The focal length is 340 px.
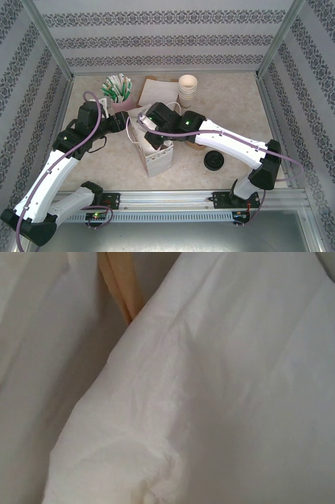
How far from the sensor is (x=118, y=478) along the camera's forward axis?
0.270 feet

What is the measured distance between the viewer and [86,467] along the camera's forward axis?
0.289ft

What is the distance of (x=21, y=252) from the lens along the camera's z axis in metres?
0.382

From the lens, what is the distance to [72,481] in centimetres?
8.7
